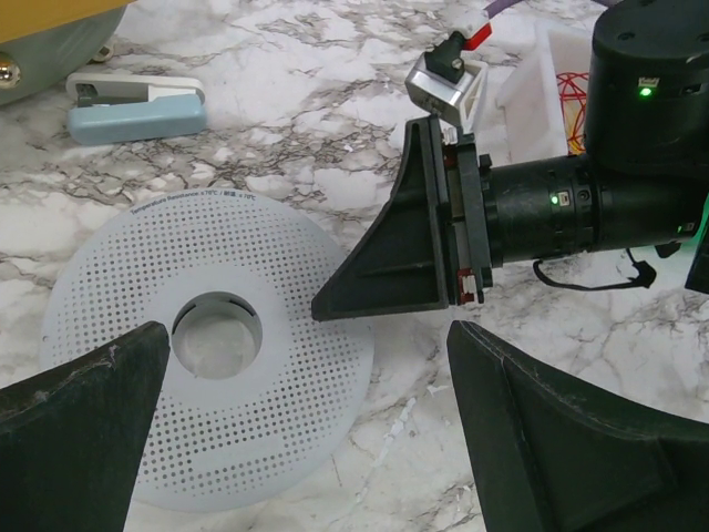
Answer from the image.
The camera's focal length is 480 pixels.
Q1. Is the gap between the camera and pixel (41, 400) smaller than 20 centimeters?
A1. yep

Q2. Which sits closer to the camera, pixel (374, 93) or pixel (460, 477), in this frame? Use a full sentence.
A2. Pixel (374, 93) and pixel (460, 477) differ in depth, and the closer of them is pixel (460, 477).

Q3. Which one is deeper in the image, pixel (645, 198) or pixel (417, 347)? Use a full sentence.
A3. Comparing pixel (417, 347) with pixel (645, 198), the object at greater depth is pixel (417, 347).

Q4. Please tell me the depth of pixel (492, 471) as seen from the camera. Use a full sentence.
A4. From the viewpoint of this photo, pixel (492, 471) is 11.3 centimeters away.

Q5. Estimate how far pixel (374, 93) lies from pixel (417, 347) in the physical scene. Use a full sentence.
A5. From pixel (417, 347) to pixel (374, 93) it is 24.7 centimeters.

